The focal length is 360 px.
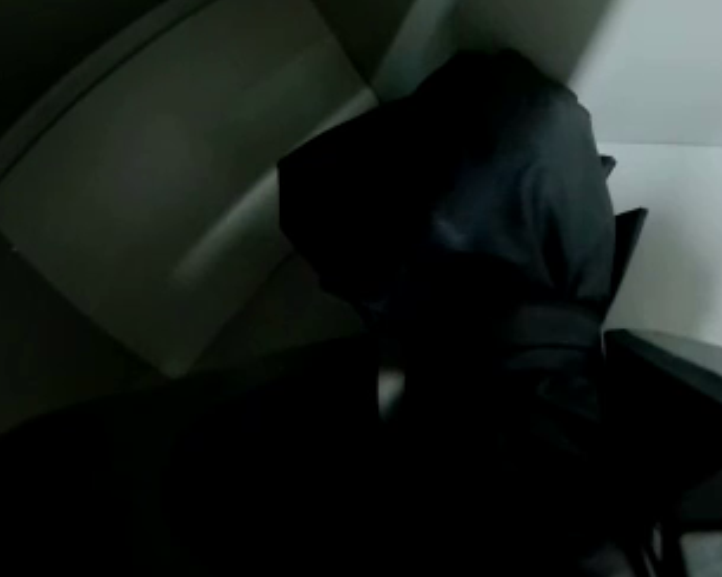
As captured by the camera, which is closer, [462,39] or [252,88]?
[462,39]

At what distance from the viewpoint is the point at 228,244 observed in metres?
0.30

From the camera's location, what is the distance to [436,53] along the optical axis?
0.19 m

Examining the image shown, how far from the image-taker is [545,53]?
0.13 m

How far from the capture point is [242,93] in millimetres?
258

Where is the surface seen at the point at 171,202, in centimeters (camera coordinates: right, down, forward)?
(-14.5, -5.6, 27.2)

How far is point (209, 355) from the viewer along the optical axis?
31.1 centimetres

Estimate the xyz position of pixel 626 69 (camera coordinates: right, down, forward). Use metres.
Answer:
(0.110, -0.090, 0.103)

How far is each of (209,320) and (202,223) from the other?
7.9cm

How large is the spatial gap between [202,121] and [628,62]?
0.931 ft

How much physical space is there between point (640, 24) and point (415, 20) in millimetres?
138

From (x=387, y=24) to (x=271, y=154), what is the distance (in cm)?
13.9

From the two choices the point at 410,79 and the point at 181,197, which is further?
the point at 181,197

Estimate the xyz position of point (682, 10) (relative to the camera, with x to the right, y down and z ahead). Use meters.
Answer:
(0.108, -0.092, 0.063)

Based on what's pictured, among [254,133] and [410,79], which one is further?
[254,133]

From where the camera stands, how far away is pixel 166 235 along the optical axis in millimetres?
279

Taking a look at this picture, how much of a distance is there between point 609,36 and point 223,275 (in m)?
0.31

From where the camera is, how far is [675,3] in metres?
0.06

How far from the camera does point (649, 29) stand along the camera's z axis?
79 mm

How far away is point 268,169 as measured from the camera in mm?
289

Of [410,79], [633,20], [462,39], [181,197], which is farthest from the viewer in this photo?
[181,197]

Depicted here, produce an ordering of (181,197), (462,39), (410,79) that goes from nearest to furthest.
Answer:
(462,39) → (410,79) → (181,197)

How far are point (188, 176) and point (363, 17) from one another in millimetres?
175
